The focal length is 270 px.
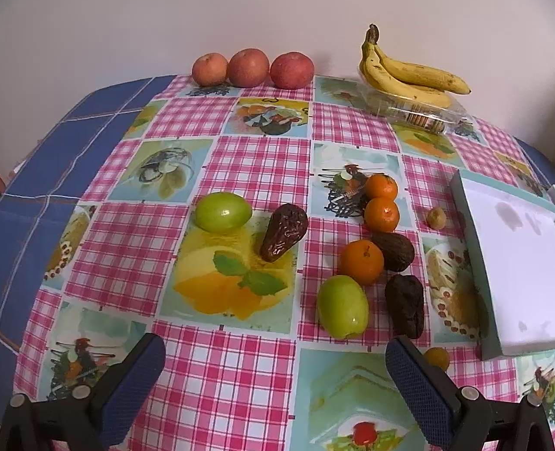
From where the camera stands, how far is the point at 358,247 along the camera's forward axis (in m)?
0.215

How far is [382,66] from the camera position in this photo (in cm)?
34.2

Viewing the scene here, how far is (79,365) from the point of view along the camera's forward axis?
0.553 ft

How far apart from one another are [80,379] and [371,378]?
25.7 cm

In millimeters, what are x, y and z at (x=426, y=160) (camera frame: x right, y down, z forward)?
(210, -97, 327)

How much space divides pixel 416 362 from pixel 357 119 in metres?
0.382

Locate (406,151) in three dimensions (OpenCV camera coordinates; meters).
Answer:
(0.180, -0.107, 0.335)

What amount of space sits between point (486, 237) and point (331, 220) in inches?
8.09

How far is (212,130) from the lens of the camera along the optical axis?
0.358 metres

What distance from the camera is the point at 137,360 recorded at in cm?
7.5

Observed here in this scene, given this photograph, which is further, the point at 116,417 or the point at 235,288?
the point at 235,288

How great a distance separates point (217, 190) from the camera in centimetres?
29.3

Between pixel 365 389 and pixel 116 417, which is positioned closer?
pixel 116 417

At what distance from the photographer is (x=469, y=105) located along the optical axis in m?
0.449

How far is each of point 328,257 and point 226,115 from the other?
270 mm

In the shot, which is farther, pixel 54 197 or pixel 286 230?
pixel 54 197

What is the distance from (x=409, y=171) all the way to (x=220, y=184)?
0.789 ft

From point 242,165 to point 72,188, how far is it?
0.257 metres

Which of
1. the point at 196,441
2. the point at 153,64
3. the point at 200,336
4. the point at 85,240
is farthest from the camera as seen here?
the point at 153,64

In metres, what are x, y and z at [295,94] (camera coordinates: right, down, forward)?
(0.032, -0.236, 0.437)

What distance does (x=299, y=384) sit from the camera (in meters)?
0.175

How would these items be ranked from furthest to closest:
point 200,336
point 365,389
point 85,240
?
1. point 85,240
2. point 200,336
3. point 365,389

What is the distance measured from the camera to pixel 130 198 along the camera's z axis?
28.6cm
